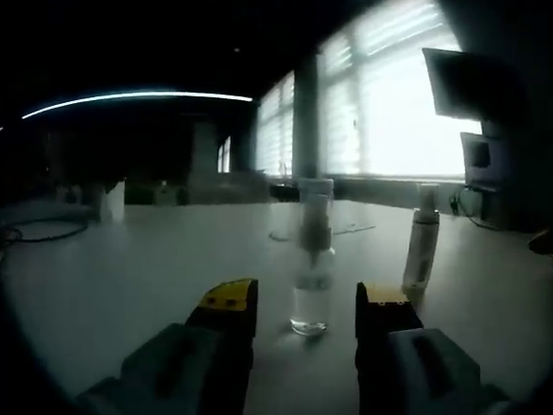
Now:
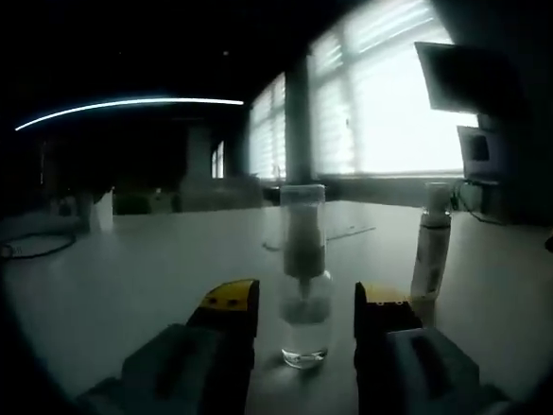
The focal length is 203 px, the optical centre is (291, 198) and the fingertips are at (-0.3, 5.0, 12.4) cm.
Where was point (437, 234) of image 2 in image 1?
[427, 229]
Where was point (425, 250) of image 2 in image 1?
[417, 244]
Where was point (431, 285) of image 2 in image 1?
[421, 274]
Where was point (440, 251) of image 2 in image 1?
[429, 244]
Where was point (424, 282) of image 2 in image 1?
[415, 272]
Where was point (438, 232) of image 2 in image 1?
[428, 227]
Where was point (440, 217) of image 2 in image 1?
[430, 214]
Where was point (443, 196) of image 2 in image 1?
[433, 196]
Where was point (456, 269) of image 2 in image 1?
[453, 270]
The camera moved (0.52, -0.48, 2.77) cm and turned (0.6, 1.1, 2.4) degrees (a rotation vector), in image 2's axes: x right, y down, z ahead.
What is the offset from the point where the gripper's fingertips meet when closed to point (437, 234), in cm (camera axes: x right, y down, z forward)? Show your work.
Same point in image 1: (427, 229)
Lens distortion: too large to triangulate
Estimated depth ≈ 14.4 cm
Right of the camera ≈ 13.0 cm
Down from the camera ≈ 3.3 cm
Offset = (right, down, depth) − fingertips = (13.0, 3.3, 14.4) − (-0.3, 5.0, 12.4) = (13.3, -1.7, 2.0) cm
Between the fingers? no
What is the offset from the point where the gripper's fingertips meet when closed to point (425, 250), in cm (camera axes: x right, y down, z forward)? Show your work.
Same point in image 1: (417, 244)
Lens distortion: too large to triangulate
Estimated depth ≈ 15.2 cm
Right of the camera ≈ 12.4 cm
Down from the camera ≈ 4.9 cm
Offset = (right, down, depth) − fingertips = (12.4, 4.9, 15.2) − (-0.3, 5.0, 12.4) = (12.7, -0.1, 2.8) cm
Between the fingers? no
